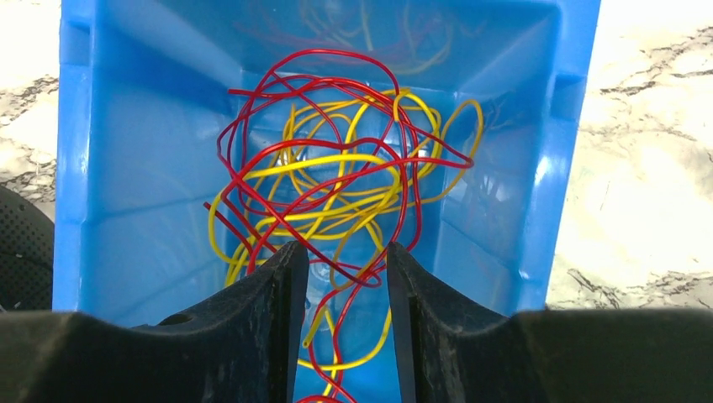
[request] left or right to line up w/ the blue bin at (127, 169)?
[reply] left
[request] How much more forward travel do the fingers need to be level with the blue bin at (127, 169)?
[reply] 0.008 m
